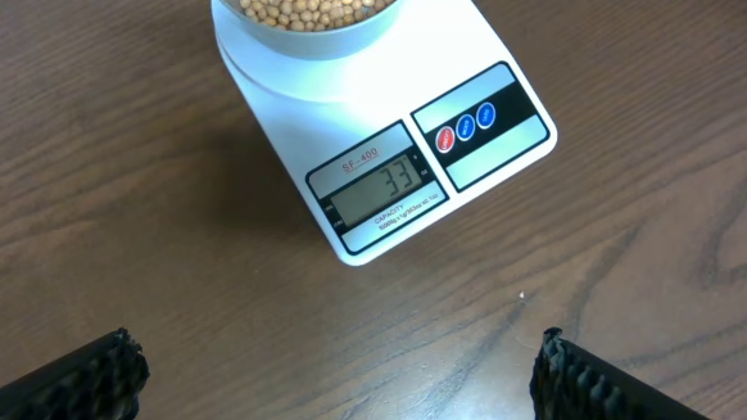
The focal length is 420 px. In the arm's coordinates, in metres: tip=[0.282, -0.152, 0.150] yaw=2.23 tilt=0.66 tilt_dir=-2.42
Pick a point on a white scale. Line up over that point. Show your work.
White scale: pixel (404, 123)
Spot straight below the gripper: (349, 325)
Gap right in the image ≈ 0.032 m
Gap up in the image ≈ 0.117 m
Image right, in the arm's axes = (cos(yaw), sin(yaw)) = (cos(2.23), sin(2.23)) = (-0.612, 0.790)
Image up, in the arm's axes = (-sin(yaw), cos(yaw)) = (-0.790, -0.612)
Move = gap right · image right + gap up · image up = 0.032 · (-0.612, 0.790) + 0.117 · (-0.790, -0.612) = (-0.112, -0.046) m
New position = tip + move = (0.282, -0.152) + (-0.112, -0.046) = (0.170, -0.198) m
Length of the move = √((-0.112)² + (-0.046)²) = 0.121 m
Already lined up (within 0.02 m)? 0.121 ≥ 0.02, so no
